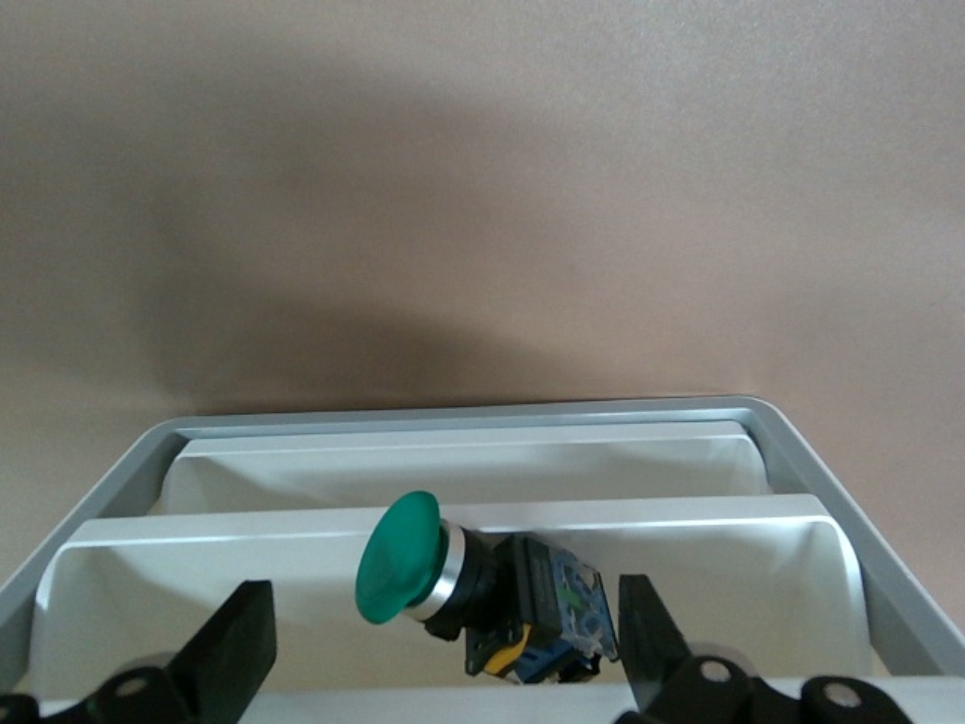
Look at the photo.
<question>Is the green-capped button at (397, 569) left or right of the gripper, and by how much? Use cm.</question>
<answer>Left: 1.4 cm</answer>
